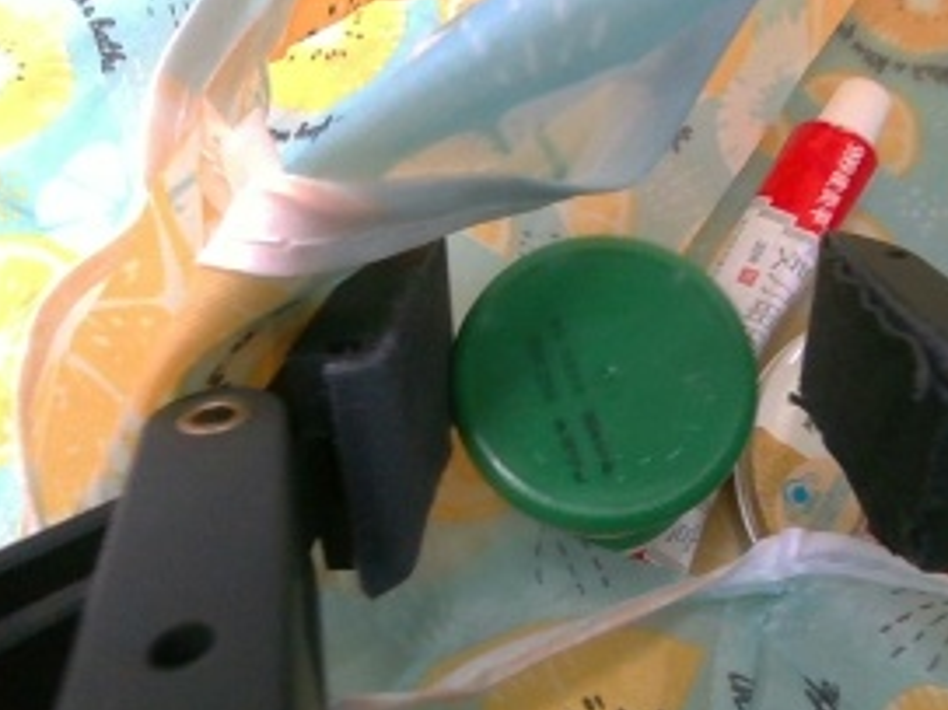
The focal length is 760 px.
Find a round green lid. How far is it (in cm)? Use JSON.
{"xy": [603, 375], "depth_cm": 9.4}
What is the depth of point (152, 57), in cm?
18.6
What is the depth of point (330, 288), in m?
0.087
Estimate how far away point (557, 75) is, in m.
0.074
